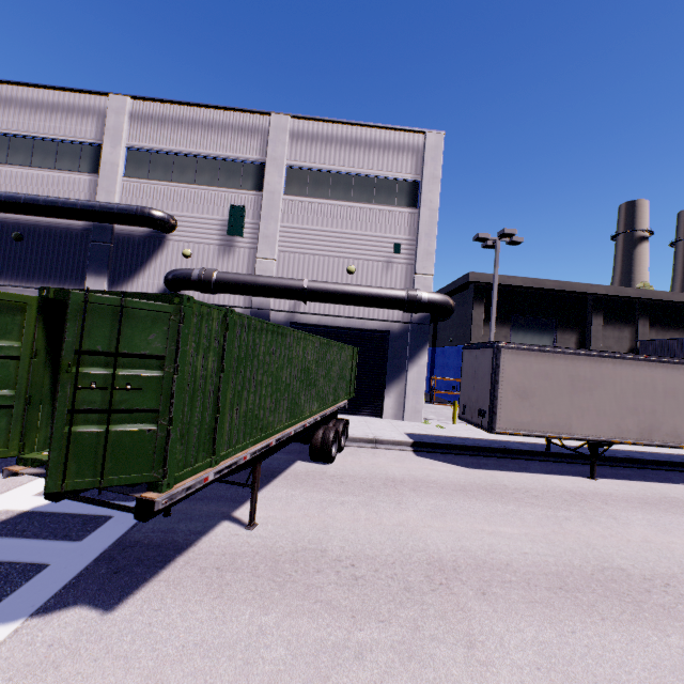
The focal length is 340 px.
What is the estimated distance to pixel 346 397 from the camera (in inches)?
532

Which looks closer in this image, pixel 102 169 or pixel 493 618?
pixel 493 618

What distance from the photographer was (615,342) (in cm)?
2841

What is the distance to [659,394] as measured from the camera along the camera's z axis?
1080 cm

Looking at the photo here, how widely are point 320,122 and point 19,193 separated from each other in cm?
1460

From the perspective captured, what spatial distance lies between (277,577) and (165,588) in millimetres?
1416

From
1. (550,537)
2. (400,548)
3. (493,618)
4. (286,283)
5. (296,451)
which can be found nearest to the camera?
(493,618)

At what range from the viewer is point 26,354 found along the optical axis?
4055mm

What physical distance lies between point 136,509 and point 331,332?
14.0m

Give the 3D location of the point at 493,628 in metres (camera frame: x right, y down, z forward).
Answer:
(1.83, 3.48, 4.15)

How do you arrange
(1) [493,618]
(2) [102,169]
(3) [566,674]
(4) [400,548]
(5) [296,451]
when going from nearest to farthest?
(3) [566,674] → (1) [493,618] → (4) [400,548] → (5) [296,451] → (2) [102,169]

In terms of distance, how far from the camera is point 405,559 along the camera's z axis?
546 centimetres

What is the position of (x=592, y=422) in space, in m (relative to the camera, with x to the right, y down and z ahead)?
(7.80, 2.51, 10.65)

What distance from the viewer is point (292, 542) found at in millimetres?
5668

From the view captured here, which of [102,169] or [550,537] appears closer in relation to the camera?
[550,537]

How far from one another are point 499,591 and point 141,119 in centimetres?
2289

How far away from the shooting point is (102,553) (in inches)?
195

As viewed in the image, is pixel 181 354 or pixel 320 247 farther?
pixel 320 247

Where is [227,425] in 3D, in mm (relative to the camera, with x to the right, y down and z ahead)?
(-1647, 1203, 4902)

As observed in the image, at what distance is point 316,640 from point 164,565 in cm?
245

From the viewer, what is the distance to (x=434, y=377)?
91.5 ft

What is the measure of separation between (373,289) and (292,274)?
169 inches

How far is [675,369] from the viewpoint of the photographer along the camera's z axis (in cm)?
1086
